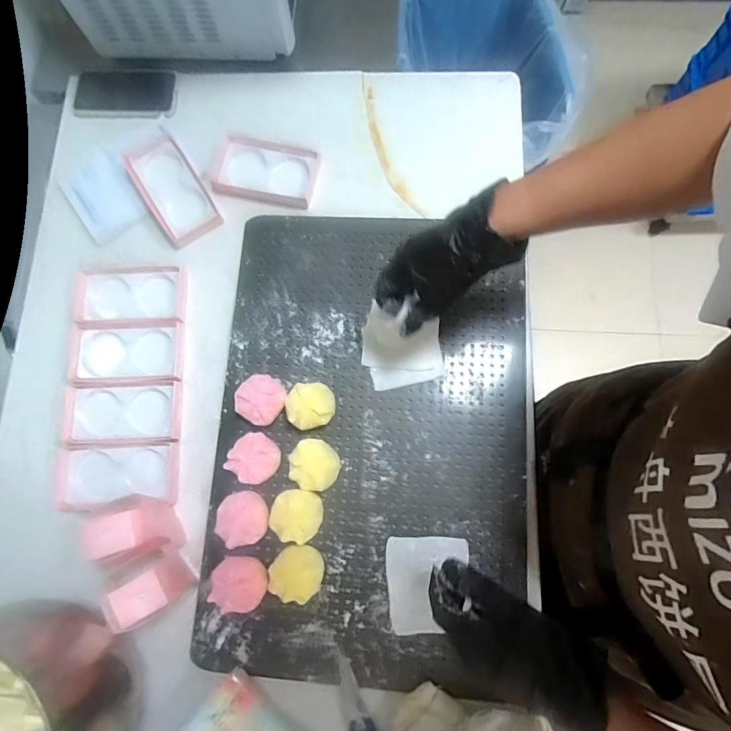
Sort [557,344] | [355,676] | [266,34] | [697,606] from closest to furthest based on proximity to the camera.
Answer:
[697,606] < [355,676] < [266,34] < [557,344]

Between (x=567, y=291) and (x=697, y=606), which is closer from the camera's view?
(x=697, y=606)

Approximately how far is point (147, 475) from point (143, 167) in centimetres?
42.1

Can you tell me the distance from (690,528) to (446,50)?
1171 mm

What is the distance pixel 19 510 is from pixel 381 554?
457mm

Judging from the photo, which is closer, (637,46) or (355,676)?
(355,676)

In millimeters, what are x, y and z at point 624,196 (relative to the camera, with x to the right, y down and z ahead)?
(220, -143, 381)

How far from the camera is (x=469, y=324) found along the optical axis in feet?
1.992

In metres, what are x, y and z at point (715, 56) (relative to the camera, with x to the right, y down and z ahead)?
(0.894, -0.787, 1.149)

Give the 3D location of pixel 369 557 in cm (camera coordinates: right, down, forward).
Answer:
(0.5, 23.6, 55.4)

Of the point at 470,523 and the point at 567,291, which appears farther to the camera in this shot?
the point at 567,291

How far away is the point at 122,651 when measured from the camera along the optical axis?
1.639ft

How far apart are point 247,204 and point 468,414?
430 mm

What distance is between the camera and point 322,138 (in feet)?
2.153

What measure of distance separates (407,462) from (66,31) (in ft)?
2.699

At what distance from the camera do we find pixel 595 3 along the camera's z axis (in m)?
1.614

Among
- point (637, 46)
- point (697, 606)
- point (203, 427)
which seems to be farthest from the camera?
point (637, 46)

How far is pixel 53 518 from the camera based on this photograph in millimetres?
577

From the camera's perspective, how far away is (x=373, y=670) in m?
0.527

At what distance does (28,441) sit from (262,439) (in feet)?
1.079

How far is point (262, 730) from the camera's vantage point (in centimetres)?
50.0

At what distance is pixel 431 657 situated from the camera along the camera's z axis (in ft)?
1.739

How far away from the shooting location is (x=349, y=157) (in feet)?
2.167
